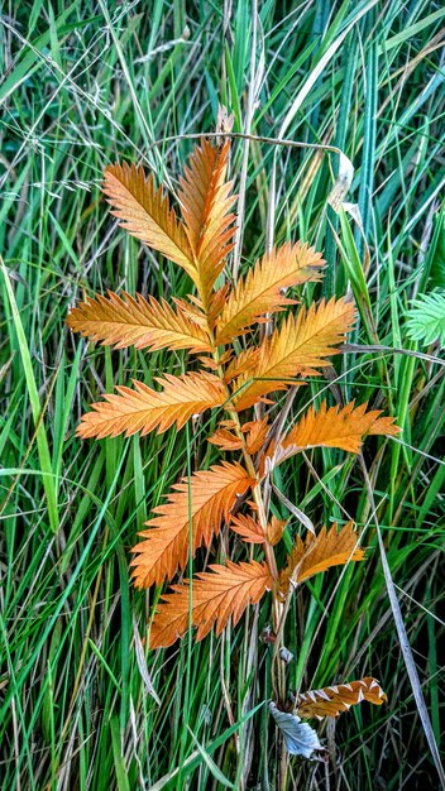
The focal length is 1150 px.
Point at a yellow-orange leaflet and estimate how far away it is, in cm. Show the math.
Position in the image: (152, 406)
Endpoints: (77, 427), (223, 387)
Span in the image = √((223 − 77)² + (427 − 387)²) = 151 px
Actual span ≈ 3.6 cm
Depth = focal length × actual span / span in the image = 1150 × 3.6 / 151 = 27.4 cm
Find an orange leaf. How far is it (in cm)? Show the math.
Position in the image: (207, 211)
Endpoints: (206, 140), (207, 301)
Span in the image = √((207 − 206)² + (301 − 140)²) = 161 px
Actual span ≈ 3.9 cm
Depth = focal length × actual span / span in the image = 1150 × 3.9 / 161 = 27.9 cm
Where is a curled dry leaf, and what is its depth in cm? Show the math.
Position in the image: (339, 698)
Endpoints: (297, 708), (381, 689)
Span in the image = √((381 − 297)² + (708 − 689)²) = 86 px
Actual span ≈ 2.0 cm
Depth = focal length × actual span / span in the image = 1150 × 2.0 / 86 = 26.7 cm
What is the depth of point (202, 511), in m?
0.28
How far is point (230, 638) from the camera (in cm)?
29.5
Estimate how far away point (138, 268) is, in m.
0.33
